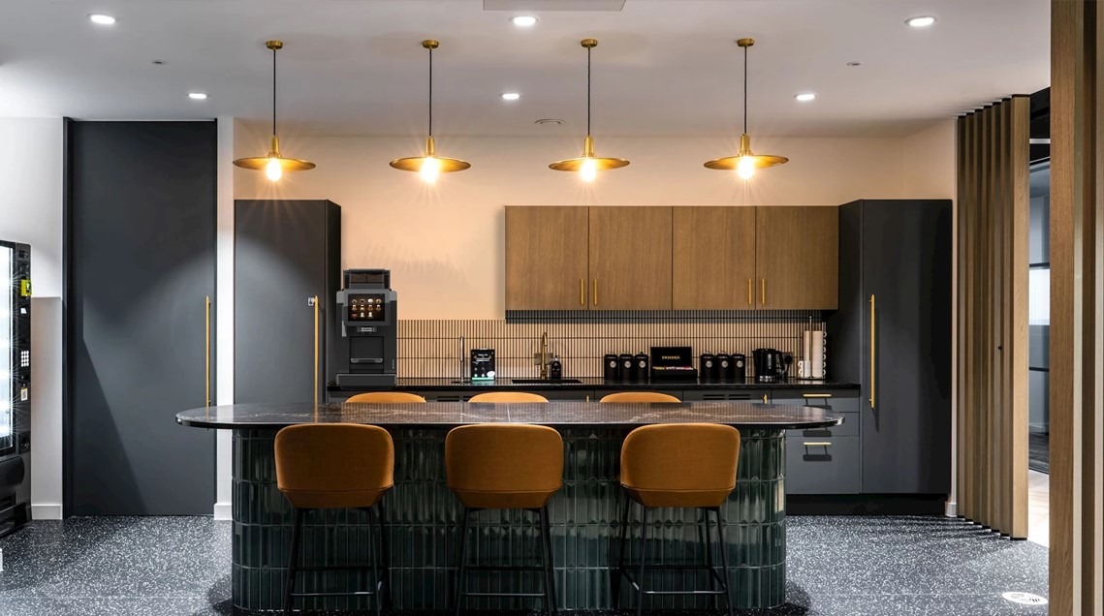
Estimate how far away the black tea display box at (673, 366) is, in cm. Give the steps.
Endpoints: (650, 371), (697, 371)
True size ≈ 36.0 cm
Apparent size = 697 - 650 = 47 px
Focal length ≈ 850 px
Depth = focal length * true size / apparent size = 850 * 36.0 / 47 = 651.1 cm
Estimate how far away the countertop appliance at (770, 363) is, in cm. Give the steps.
Endpoints: (753, 364), (792, 364)
True size ≈ 29.7 cm
Apparent size = 792 - 753 = 39 px
Depth = focal length * true size / apparent size = 850 * 29.7 / 39 = 647.3 cm
